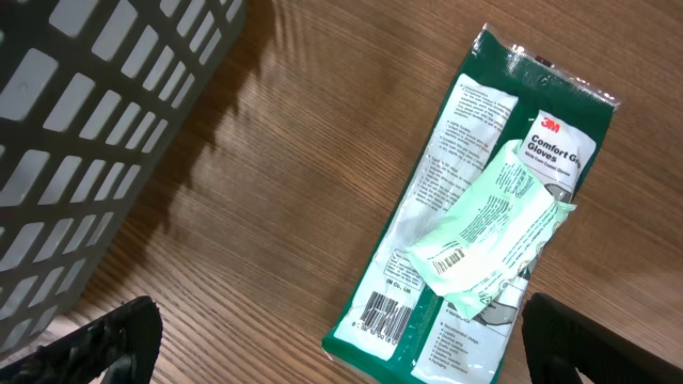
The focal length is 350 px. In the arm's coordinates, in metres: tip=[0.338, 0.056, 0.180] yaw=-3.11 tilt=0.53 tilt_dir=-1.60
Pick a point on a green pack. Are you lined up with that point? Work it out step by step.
Green pack: pixel (401, 336)
Going straight down, the gripper lands at: (333, 251)
Gap right in the image ≈ 0.054 m
Gap up in the image ≈ -0.065 m
Image right, in the arm's axes = (cos(yaw), sin(yaw)) = (cos(-3.11), sin(-3.11)) = (-1.000, -0.032)
Image up, in the arm's axes = (-sin(yaw), cos(yaw)) = (0.032, -1.000)
Move = gap right × image right + gap up × image up = 0.054 × (-1.000, -0.032) + (-0.065) × (0.032, -1.000) = (-0.056, 0.063) m
Goal = tip + move = (0.338, 0.056) + (-0.056, 0.063) = (0.282, 0.119) m
Length of the move = √((-0.056)² + 0.063²) = 0.084 m
Lined up (within 0.02 m)? 0.084 ≥ 0.02, so no
